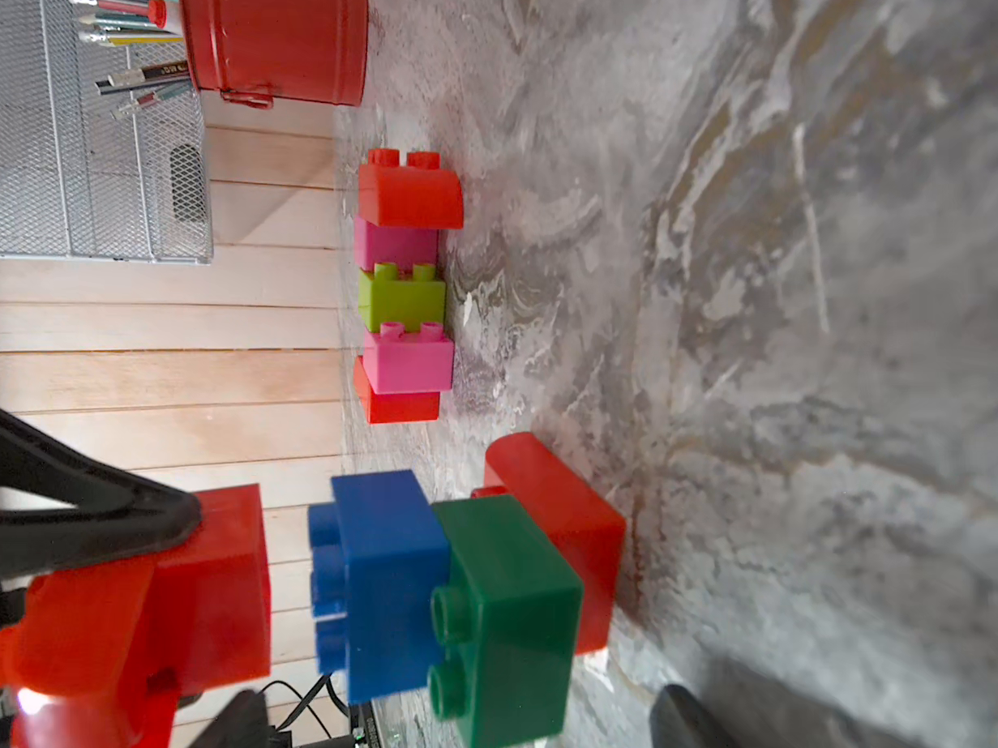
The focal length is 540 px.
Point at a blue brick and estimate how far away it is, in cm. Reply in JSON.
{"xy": [378, 540], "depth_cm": 9.8}
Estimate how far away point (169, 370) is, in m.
0.634
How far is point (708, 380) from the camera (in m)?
0.090
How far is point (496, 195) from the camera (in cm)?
17.3
